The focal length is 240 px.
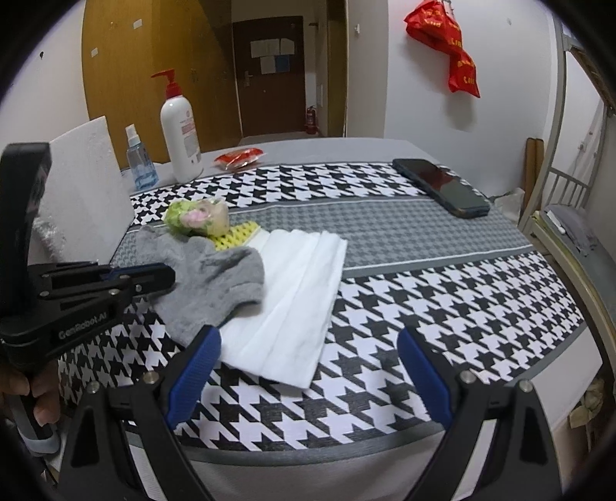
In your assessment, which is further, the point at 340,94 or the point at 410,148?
the point at 340,94

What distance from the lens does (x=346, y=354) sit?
0.136 meters

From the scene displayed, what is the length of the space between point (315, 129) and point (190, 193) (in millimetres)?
3491

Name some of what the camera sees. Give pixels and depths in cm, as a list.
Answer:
- grey sock [216, 281]: 14.7 cm
- yellow sponge [239, 235]: 20.5 cm
- houndstooth table [443, 301]: 15.9 cm
- folded white cloth [293, 301]: 14.0 cm
- green packet [196, 218]: 18.9 cm
- dark phone [443, 187]: 27.4 cm

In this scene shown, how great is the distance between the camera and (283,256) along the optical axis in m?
0.168

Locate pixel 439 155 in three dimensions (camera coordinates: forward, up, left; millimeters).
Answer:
(1220, 675, -833)

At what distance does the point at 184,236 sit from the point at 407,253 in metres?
0.212

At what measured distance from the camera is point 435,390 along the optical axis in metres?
0.068

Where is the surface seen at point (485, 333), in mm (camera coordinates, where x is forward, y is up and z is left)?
(135, -53, -133)

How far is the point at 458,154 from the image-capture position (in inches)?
47.70

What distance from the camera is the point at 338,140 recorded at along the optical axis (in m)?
0.460

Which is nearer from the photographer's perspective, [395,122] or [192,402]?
[192,402]

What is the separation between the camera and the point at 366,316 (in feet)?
0.508

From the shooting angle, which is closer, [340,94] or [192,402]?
[192,402]

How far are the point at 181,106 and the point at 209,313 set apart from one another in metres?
0.327

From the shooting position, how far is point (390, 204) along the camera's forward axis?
260 mm

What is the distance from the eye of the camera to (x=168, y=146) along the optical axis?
287 millimetres

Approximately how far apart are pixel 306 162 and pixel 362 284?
0.851 ft
